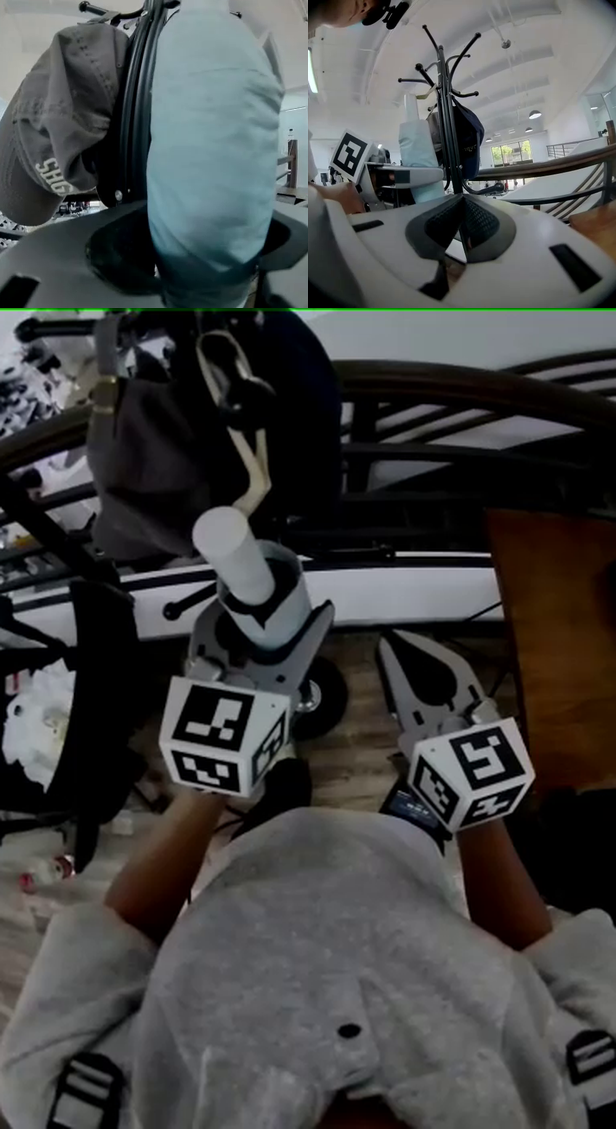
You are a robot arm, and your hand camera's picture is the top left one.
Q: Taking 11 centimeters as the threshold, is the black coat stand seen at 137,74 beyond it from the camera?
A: Yes.
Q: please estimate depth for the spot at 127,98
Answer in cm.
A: 14.5 centimeters.
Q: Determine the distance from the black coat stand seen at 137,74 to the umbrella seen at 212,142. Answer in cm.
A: 13.7 centimeters.
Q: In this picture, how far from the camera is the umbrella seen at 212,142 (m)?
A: 0.056 meters.
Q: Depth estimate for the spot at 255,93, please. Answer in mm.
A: 47 millimeters.
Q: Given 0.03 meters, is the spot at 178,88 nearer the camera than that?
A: No.
